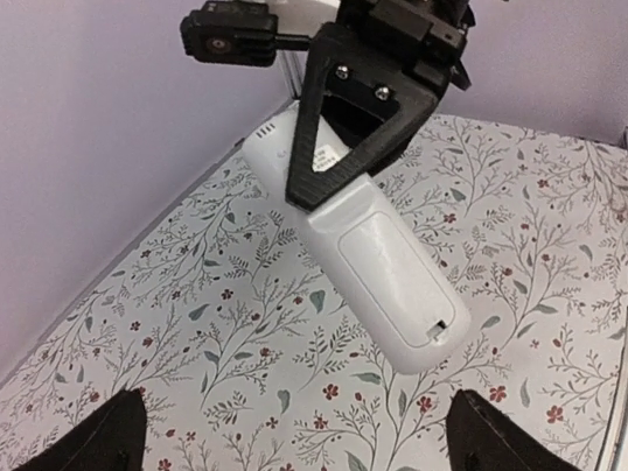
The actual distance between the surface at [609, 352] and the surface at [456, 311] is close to 0.31 metres.
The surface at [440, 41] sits 0.16 metres from the camera.
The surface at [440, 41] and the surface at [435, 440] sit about 0.33 metres from each other.
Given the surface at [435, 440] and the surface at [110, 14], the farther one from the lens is the surface at [110, 14].
